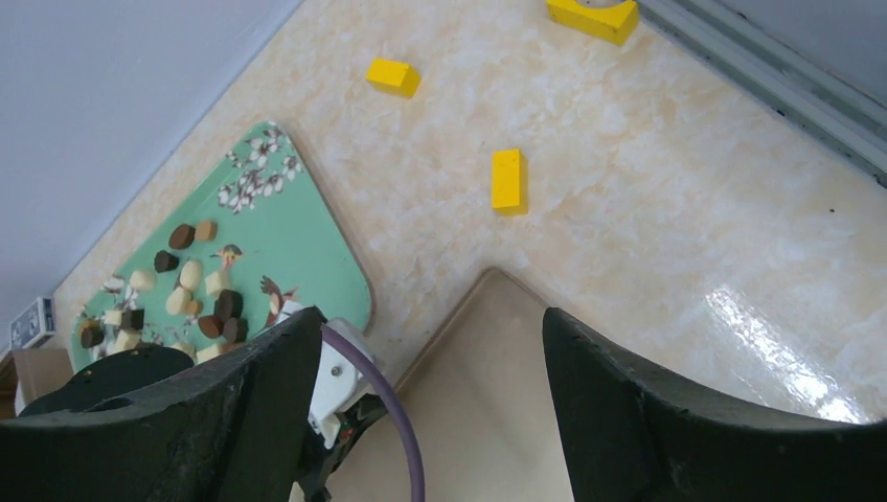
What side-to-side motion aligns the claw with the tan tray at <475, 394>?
right 0.031 m
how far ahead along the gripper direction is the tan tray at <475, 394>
0.075 m
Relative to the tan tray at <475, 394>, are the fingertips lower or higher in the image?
higher
